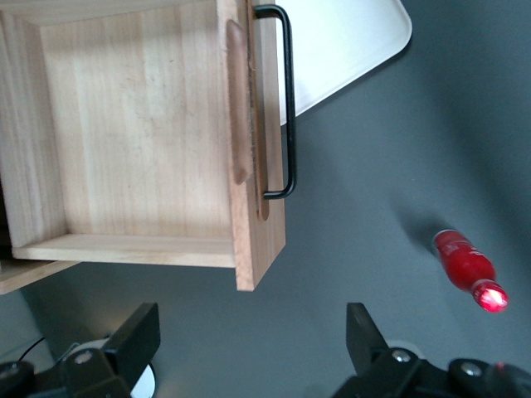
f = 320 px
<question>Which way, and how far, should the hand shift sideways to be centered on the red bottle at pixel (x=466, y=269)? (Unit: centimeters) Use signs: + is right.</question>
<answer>+24.7</answer>
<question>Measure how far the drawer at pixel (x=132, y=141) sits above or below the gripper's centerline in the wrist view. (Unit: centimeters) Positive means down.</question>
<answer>-9.3</answer>
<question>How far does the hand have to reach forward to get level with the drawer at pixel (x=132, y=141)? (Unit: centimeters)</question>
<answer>24.9</answer>
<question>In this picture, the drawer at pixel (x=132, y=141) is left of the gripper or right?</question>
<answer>left</answer>
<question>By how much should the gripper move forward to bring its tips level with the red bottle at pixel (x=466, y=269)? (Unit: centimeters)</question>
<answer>22.4</answer>
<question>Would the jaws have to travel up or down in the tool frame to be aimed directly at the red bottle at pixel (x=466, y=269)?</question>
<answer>down</answer>
